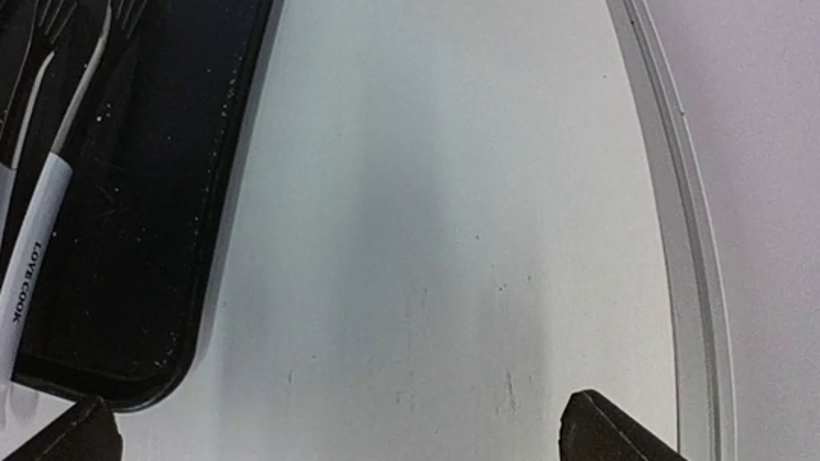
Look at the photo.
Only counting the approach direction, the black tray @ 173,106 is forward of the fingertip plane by 0.213 metres.
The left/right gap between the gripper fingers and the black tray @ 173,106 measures 0.094 metres left.
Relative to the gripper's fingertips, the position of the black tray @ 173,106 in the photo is higher.
